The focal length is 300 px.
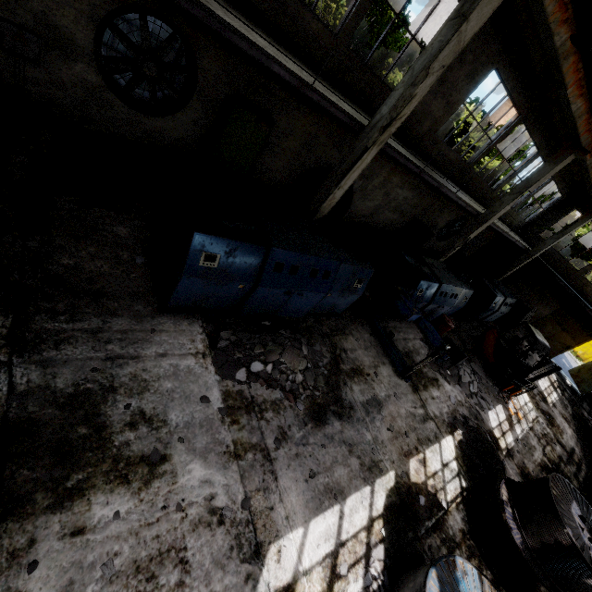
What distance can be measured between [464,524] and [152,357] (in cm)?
774

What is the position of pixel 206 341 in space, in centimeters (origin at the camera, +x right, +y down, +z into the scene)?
(-174, 89, 577)

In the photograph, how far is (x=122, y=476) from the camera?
12.5 ft

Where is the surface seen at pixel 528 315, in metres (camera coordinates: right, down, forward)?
(14.54, 1.24, 18.50)

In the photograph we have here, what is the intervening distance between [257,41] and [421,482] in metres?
9.86

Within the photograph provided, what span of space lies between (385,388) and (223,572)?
5610 millimetres

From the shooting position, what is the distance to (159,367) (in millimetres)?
4934

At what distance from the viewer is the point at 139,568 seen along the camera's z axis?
11.1 feet

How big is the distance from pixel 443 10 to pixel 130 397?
11608 centimetres

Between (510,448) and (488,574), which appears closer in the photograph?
(488,574)

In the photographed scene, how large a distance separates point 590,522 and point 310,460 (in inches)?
257

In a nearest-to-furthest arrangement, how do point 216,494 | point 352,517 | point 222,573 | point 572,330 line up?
point 222,573 < point 216,494 < point 352,517 < point 572,330

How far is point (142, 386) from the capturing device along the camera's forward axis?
15.1ft

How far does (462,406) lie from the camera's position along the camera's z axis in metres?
9.99

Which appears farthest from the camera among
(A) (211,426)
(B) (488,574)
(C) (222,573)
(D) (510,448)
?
(D) (510,448)

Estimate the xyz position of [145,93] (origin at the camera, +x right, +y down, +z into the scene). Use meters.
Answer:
(-4.15, -5.57, 8.16)

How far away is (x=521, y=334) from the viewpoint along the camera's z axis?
21.4 meters

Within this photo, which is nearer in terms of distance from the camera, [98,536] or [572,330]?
[98,536]

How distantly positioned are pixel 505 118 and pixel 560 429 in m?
80.4

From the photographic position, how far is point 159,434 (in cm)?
434

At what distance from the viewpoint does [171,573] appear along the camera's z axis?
3521mm

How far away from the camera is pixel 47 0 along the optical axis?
5.71 m

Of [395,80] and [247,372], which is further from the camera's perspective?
[395,80]
